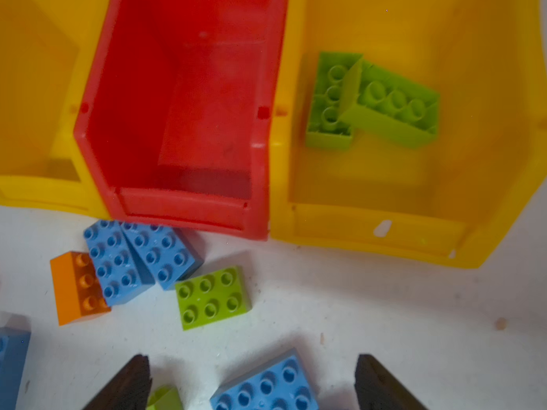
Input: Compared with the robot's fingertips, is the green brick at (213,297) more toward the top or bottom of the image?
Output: top
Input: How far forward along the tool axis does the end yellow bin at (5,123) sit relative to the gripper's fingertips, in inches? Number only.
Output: 7.2
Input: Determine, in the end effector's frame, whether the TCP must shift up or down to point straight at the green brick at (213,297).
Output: down
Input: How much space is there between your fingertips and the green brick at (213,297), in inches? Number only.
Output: 3.9
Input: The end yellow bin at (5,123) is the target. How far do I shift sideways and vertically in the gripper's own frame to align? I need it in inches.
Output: 8.8 to the left / 2.1 up
